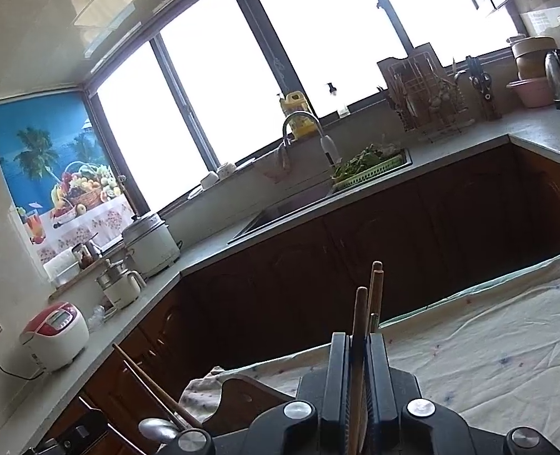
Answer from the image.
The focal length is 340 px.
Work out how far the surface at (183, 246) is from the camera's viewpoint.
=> approx. 2127 mm
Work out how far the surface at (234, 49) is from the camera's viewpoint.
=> approx. 1848 mm
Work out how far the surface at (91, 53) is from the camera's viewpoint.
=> approx. 1901 mm
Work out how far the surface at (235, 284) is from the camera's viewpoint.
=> approx. 1427 mm
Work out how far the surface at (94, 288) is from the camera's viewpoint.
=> approx. 1617 mm
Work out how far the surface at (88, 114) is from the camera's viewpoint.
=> approx. 2143 mm
